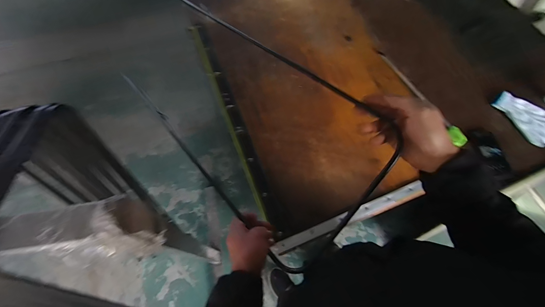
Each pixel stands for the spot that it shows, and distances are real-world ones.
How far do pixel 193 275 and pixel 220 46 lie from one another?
112.2 cm

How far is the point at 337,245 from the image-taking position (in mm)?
1473

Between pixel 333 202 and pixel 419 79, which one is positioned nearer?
pixel 333 202

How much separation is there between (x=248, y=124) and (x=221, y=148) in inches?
33.67

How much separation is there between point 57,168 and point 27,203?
859 millimetres

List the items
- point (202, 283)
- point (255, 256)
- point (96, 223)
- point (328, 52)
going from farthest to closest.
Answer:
point (202, 283), point (328, 52), point (255, 256), point (96, 223)

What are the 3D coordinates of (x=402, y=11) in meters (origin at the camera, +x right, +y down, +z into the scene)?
(0.561, -0.608, 1.115)

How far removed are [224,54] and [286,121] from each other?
382mm

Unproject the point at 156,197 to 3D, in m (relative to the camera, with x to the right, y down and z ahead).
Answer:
(-0.682, 0.260, 1.620)

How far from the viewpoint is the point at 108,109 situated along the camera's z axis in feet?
7.228

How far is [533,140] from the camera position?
0.857 m

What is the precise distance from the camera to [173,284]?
140.1cm

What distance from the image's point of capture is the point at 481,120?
3.040 ft

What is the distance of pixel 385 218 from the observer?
1.447 m

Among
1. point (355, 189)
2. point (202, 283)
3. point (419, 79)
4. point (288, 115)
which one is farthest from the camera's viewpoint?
point (202, 283)

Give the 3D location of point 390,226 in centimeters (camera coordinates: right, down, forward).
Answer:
(64.9, 40.0, 146.0)

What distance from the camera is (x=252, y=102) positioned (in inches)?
36.30

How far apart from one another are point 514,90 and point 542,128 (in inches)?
6.38

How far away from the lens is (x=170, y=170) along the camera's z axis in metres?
1.646

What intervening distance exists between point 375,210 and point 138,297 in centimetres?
128.7

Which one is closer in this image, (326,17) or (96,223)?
(96,223)

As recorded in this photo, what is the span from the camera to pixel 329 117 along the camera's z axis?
907mm
